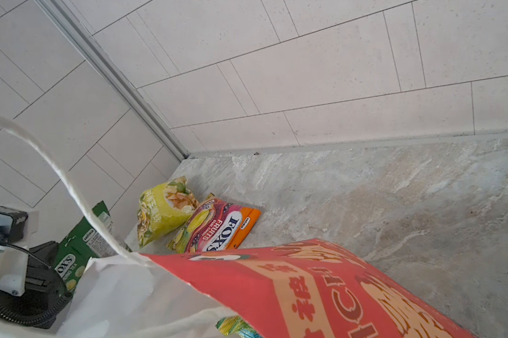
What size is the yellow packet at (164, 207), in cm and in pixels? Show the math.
Physical span ≈ 12.2 cm
Edge pixels: (138, 221), (192, 194)
Apparent span = √((192 − 138)² + (221 − 194)²) = 60 px
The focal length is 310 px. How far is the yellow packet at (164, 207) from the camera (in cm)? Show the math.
Distance from the camera = focal length × physical span ÷ apparent span = 310 × 12.2 ÷ 60 = 63.0 cm
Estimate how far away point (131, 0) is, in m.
0.586
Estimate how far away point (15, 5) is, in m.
0.626
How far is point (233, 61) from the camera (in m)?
0.595
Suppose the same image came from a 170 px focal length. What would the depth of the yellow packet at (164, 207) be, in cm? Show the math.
Distance from the camera = focal length × physical span ÷ apparent span = 170 × 12.2 ÷ 60 = 34.6 cm
